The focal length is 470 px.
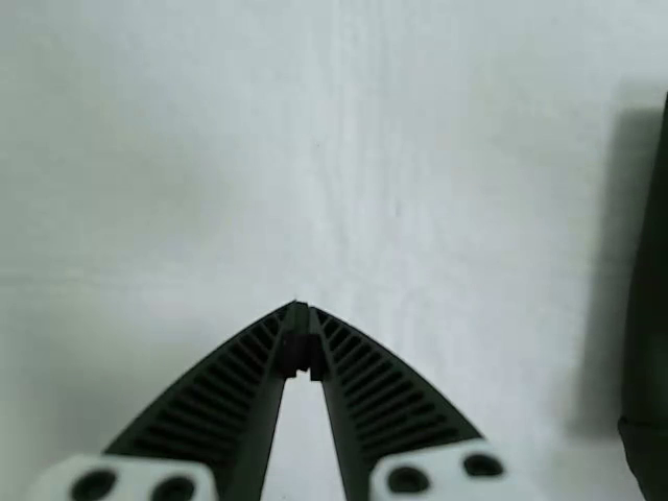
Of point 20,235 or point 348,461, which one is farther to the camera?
point 20,235

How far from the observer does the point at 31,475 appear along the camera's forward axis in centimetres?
22.2

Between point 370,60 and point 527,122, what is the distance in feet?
0.199

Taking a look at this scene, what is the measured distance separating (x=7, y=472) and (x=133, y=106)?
184 mm

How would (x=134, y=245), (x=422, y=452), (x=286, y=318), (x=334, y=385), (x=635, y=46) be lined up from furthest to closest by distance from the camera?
(x=134, y=245) > (x=635, y=46) > (x=286, y=318) > (x=334, y=385) > (x=422, y=452)

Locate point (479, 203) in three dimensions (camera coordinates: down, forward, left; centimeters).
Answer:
(-1.8, 17.6, -5.4)

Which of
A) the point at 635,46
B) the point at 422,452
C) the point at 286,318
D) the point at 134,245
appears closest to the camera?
the point at 422,452

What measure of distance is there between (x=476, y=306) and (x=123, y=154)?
0.494ft

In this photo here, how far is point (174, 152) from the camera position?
0.604 feet

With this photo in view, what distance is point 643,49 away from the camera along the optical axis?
0.161 meters

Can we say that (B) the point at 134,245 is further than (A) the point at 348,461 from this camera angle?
Yes

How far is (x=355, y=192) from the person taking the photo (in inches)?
7.08

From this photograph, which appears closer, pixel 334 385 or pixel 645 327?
pixel 334 385

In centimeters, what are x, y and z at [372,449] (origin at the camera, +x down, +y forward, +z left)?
(3.5, 8.3, -0.7)

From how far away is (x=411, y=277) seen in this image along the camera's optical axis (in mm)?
184

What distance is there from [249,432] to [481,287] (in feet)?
0.395

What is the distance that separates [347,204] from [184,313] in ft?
0.270

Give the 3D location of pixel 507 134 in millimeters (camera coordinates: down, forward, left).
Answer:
(-42, 170, -63)

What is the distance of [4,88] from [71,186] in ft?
0.150

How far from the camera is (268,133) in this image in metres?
0.179

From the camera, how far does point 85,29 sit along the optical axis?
0.179 m

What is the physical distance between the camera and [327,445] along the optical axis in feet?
0.663

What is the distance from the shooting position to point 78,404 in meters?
0.211
